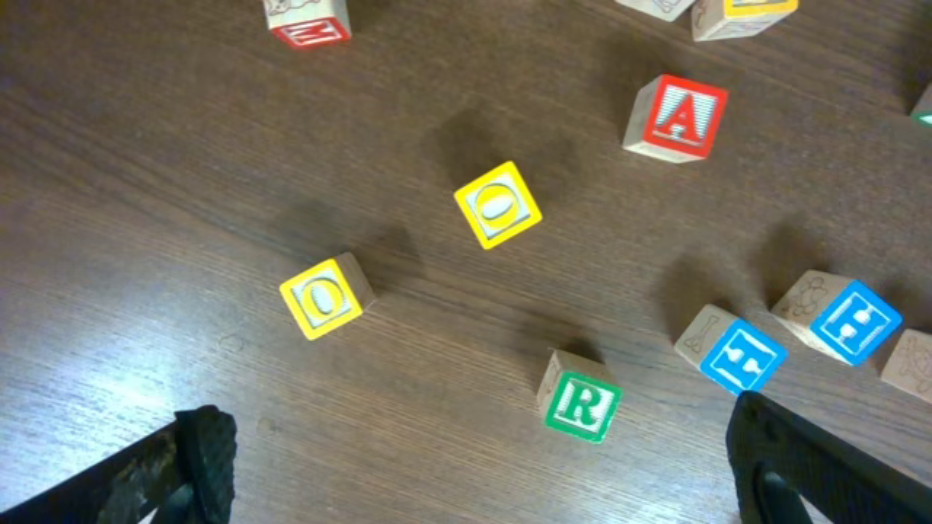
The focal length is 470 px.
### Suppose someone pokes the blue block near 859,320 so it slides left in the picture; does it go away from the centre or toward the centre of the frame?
Toward the centre.

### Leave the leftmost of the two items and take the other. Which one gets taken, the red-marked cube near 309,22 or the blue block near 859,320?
The blue block.

